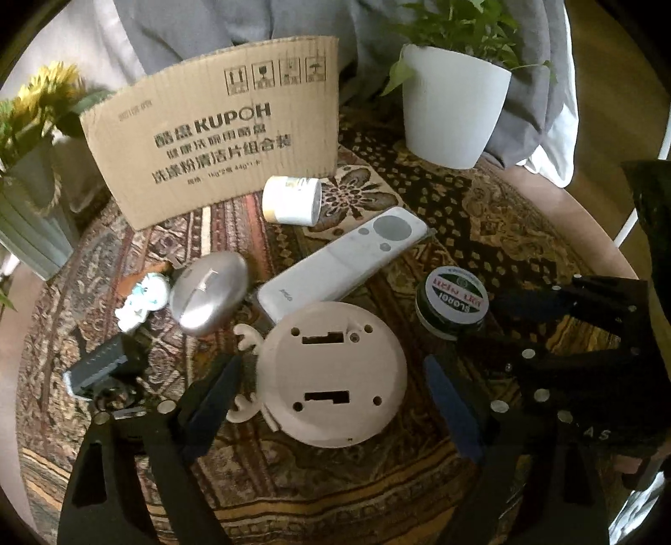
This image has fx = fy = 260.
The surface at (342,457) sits 107 mm from the camera.
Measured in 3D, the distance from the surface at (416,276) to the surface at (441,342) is 53 mm.
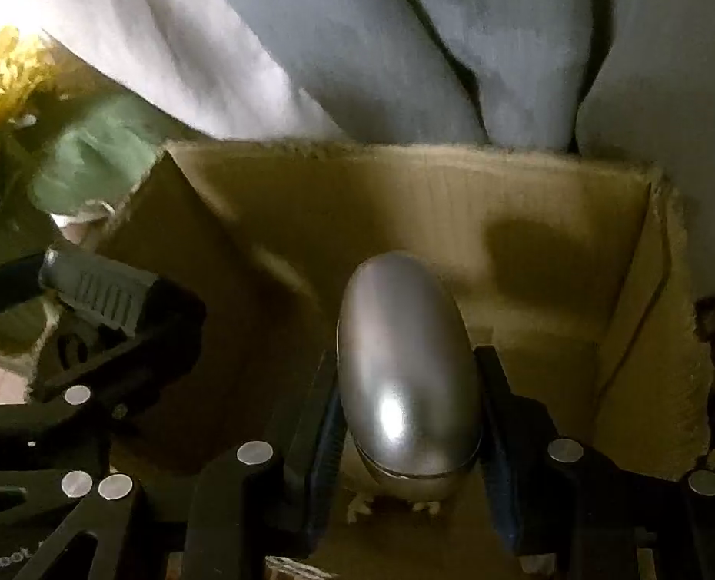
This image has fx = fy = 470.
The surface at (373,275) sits 108 mm from the camera.
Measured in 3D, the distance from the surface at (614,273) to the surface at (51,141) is 309 mm.
